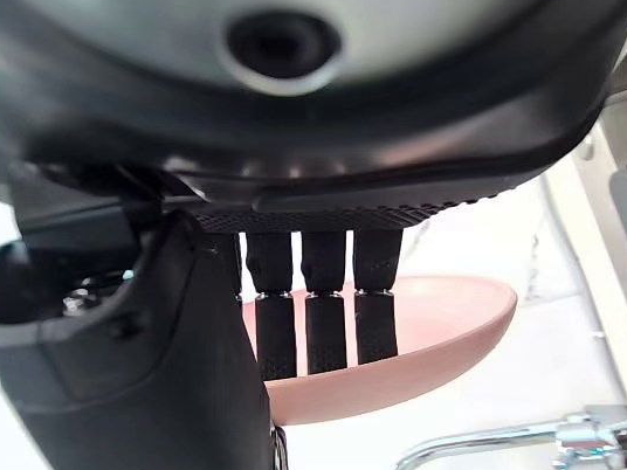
Query: Identify whichever of pixel (12,270) and pixel (278,258) lies farther from the camera.
Result: pixel (278,258)
Query: Relative to the camera, is pixel (329,408) nearer than pixel (209,282)? Yes or no?
Result: no
Query: What is the distance between the camera and pixel (185,458)? Give it in centimetres.
Result: 5.4
Query: I need to know if pixel (336,50) is closer than 10 centimeters to the camera. Yes or no?
Result: yes
Query: Depth to pixel (556,68), please. Give it in centimetres.
Result: 4.9
